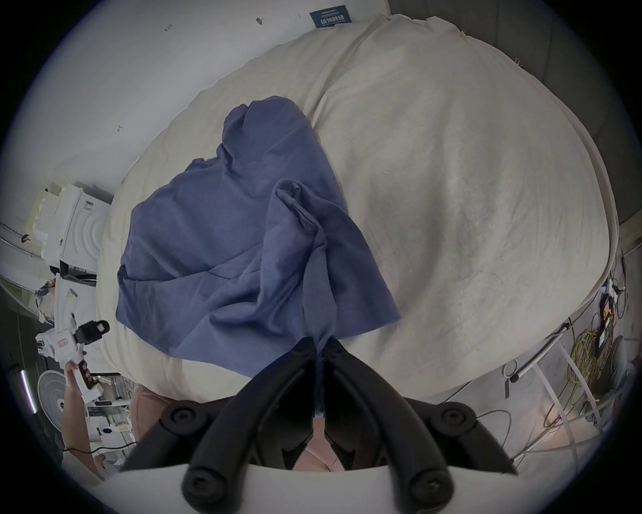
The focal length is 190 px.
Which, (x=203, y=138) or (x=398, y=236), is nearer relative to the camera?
(x=398, y=236)

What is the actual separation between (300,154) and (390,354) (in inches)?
8.90

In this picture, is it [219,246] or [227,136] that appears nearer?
[219,246]

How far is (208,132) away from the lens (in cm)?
32.4

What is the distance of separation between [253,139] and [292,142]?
2.70 inches

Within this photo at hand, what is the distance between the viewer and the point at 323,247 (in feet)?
0.528

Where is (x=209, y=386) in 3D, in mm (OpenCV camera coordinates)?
(-157, 181, 197)

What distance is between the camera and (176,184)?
0.248 metres

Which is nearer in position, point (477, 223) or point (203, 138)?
point (477, 223)

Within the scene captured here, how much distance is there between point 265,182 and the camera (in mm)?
202

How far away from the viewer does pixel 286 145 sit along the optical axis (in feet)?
0.666

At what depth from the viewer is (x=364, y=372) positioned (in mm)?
69

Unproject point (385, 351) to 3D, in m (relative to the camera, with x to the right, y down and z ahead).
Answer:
(0.057, 0.083, 0.149)

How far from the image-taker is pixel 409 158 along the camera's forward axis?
0.172 m

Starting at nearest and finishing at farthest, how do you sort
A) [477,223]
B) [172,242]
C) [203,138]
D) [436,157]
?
[477,223] < [436,157] < [172,242] < [203,138]

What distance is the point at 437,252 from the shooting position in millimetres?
149

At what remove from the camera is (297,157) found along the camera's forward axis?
19.7 cm

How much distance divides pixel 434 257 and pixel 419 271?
1.9cm

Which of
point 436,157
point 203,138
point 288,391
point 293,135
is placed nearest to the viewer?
point 288,391

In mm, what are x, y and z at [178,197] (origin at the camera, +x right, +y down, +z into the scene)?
(-233, -98, 244)

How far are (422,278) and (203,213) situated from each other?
10.74 inches

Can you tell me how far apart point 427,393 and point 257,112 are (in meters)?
0.415

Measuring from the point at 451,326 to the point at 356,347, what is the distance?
8.8 centimetres
